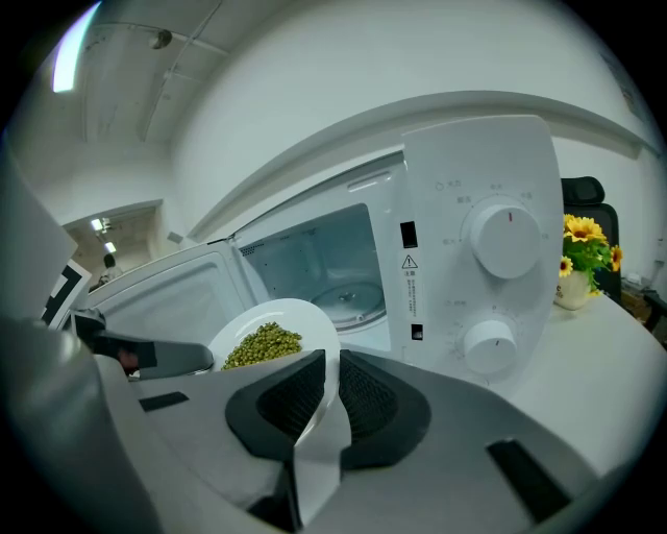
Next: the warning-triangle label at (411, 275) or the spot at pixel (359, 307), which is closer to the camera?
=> warning-triangle label at (411, 275)
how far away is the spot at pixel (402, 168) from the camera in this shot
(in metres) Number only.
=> 0.107
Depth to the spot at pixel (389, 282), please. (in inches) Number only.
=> 5.9
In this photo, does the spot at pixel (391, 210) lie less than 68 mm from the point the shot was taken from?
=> No.
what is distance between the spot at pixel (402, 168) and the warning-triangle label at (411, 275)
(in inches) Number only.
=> 3.6
